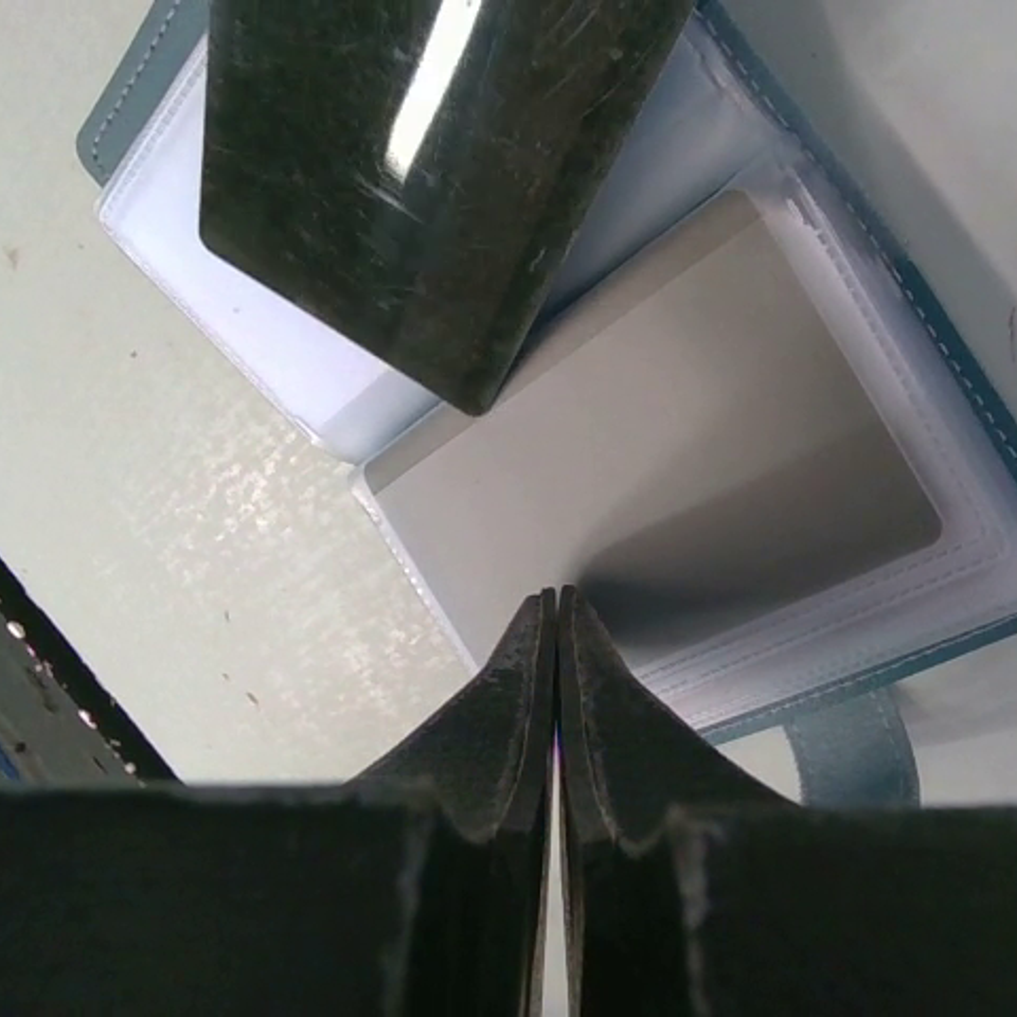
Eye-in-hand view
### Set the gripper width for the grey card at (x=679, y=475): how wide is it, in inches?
2.0

